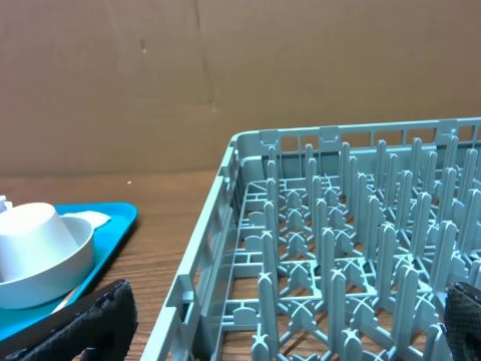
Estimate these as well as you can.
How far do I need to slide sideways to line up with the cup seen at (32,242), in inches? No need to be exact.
10 in to the left
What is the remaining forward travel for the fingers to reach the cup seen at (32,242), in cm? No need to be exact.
approx. 20 cm
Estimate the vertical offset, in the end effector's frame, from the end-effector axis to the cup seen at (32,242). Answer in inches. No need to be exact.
5 in down
